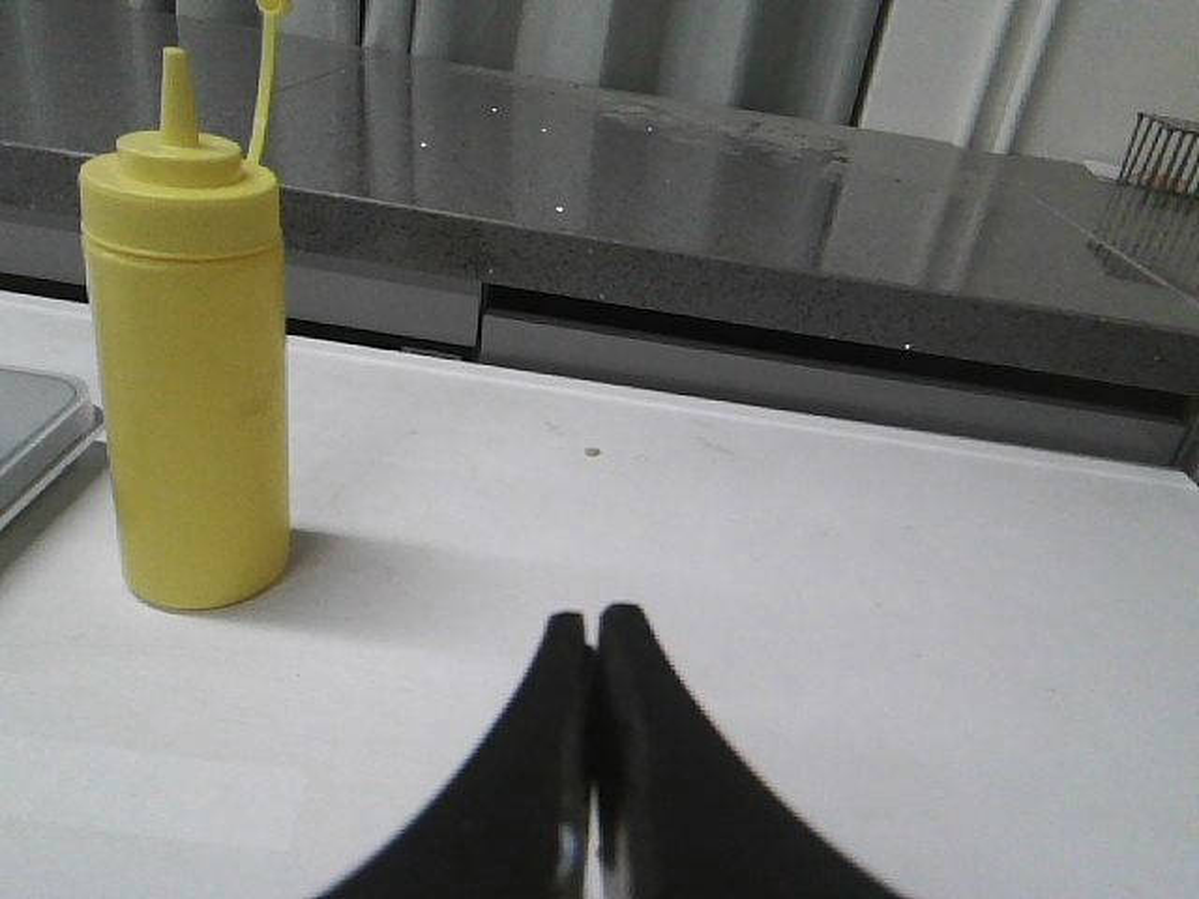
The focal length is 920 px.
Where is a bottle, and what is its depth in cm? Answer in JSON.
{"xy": [180, 214], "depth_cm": 28.7}
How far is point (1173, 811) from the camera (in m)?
0.339
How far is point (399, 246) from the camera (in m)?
0.553
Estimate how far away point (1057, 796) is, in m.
0.338
